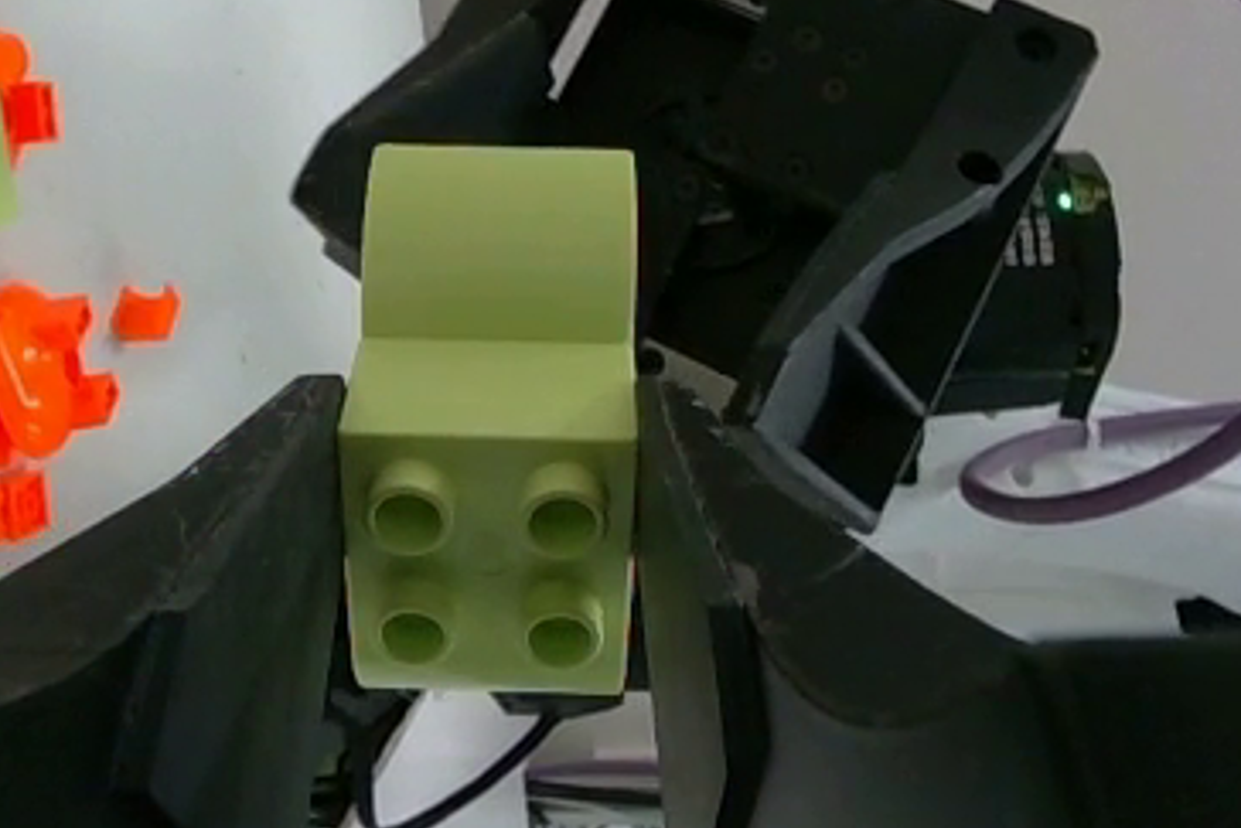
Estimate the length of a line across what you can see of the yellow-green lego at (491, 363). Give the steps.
Actual size ≈ 6.3 cm
Opposite edges: (482, 687), (497, 152)
Size in pixels = √((497 − 482)² + (687 − 152)²) = 535 px
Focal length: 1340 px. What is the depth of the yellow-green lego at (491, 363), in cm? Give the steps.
Depth = focal length × actual size ÷ size in pixels = 1340 × 6.3 ÷ 535 = 15.8 cm
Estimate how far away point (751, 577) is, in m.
0.09
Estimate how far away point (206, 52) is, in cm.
48.7
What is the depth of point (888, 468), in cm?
23.9
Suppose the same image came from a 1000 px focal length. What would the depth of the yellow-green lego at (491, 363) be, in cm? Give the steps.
Depth = focal length × actual size ÷ size in pixels = 1000 × 6.3 ÷ 535 = 11.8 cm
